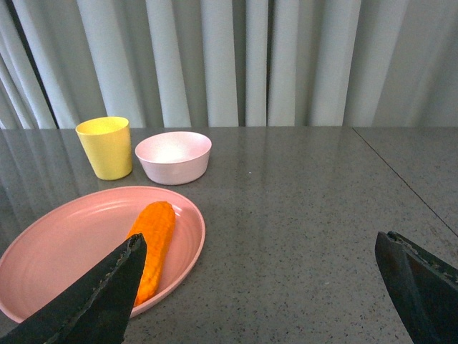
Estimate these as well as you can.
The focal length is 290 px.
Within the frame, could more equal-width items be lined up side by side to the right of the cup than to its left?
Yes.

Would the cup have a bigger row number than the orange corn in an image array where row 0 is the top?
No.

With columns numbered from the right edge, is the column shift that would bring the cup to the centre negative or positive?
Negative.

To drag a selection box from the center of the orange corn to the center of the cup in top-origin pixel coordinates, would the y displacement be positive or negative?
Negative.

